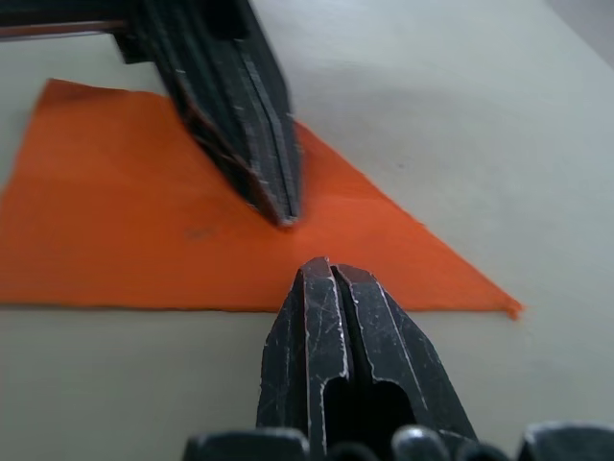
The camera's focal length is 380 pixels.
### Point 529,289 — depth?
Its depth is about 12.3 centimeters.

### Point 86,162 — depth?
Its depth is about 11.3 centimeters.

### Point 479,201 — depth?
Its depth is about 14.4 centimeters.

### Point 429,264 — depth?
Its depth is about 11.9 centimeters.

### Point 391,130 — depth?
Its depth is about 15.7 centimeters.

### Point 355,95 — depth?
Its depth is about 16.6 centimeters.

